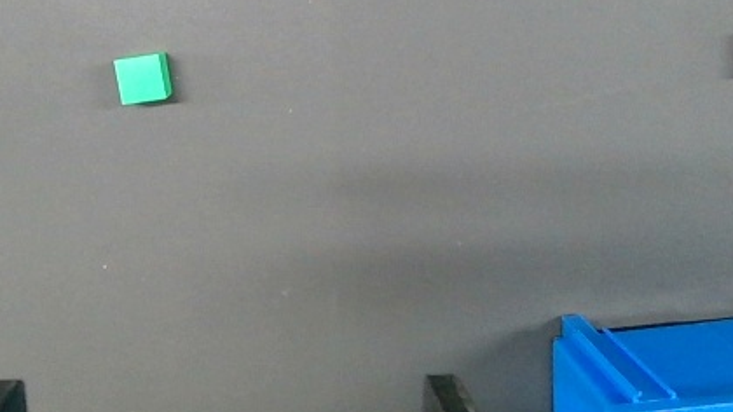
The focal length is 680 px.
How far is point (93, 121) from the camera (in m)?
0.568
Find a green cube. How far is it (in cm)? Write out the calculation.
Pixel: (143, 75)
Endpoints: (117, 83), (170, 74)
Apparent span = sqrt((170 - 117)^2 + (83 - 74)^2) = 54 px
True span ≈ 4.4 cm
Depth = focal length * true span / apparent span = 680 * 4.4 / 54 = 55.4 cm
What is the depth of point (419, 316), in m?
0.602
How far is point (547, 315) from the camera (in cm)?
60.1
